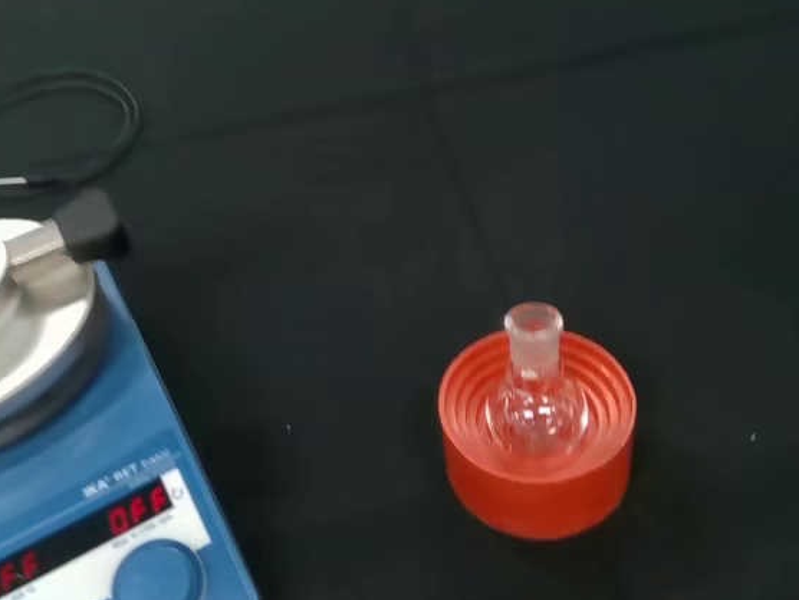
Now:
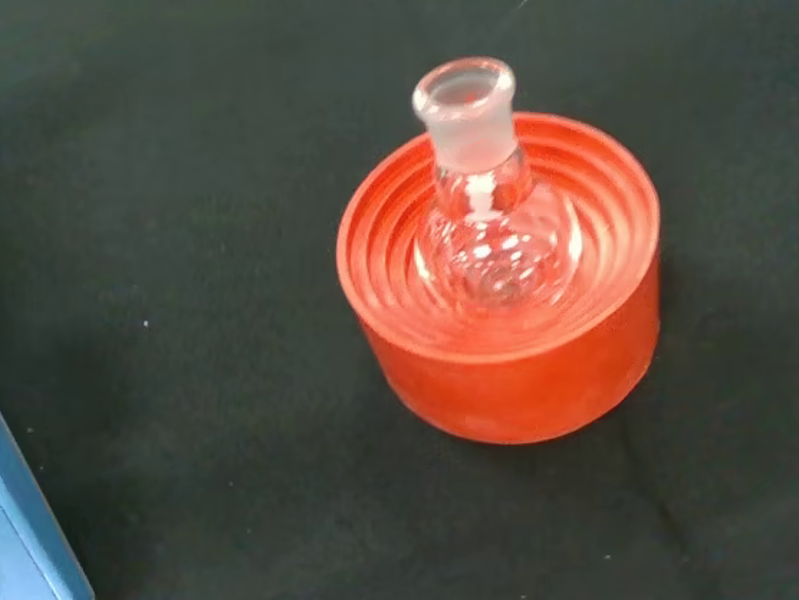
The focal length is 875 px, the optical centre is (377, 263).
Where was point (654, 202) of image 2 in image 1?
[634, 402]
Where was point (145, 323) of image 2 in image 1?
[288, 426]
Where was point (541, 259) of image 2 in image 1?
[562, 424]
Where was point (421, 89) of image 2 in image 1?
[509, 317]
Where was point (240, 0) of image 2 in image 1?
[366, 203]
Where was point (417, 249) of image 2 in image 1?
[487, 404]
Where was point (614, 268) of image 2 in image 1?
[606, 437]
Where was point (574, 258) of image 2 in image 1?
[582, 426]
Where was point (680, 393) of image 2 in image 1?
[639, 521]
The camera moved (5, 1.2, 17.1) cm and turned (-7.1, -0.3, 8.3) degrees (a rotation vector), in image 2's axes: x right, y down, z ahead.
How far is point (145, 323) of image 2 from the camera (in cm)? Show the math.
In image 1: (288, 426)
Lens distortion: small
Without the rotation = (288, 426) rotated by (7.1, 0.3, -8.3) degrees = (310, 327)
Shift in x = 310 − 145 = 165 px
Pixels from centre = 310 − 377 = -67 px
Depth = (focal length × move right − pixels from centre × move ahead) / shift = (875 × 5 − (-67) × 17.1) / 165 = (4375 − (-1145.7)) / 165 = 5520.7 / 165 = 33.5 cm
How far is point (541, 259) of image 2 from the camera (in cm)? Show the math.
In image 1: (562, 424)
Lens distortion: small
Without the rotation = (562, 424) rotated by (7.1, 0.3, -8.3) degrees = (578, 286)
Shift in x = 578 − 541 = 37 px
Pixels from centre = 578 − 377 = 201 px
Depth = (focal length × move right − pixels from centre × move ahead) / shift = (875 × 5 − 201 × 17.1) / 37 = (4375 − 3437.1) / 37 = 937.9 / 37 = 25.3 cm
